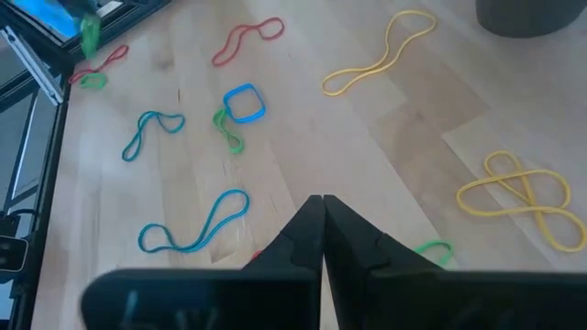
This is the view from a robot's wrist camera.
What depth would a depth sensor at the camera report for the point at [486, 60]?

The range from the camera to the point at [486, 60] is 27.1 cm.

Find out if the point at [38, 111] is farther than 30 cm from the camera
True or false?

True.

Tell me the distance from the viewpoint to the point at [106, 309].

From where the picture was taken, the point at [106, 309] is about 3.5 cm away.

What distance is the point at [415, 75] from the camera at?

The z-distance from the camera to the point at [415, 75] is 29.2 cm.

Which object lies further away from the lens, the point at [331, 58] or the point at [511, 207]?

Of the point at [331, 58] and the point at [511, 207], the more distant from the viewpoint is the point at [331, 58].

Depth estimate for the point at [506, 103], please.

From where the picture was taken, the point at [506, 103] is about 24.6 cm away.

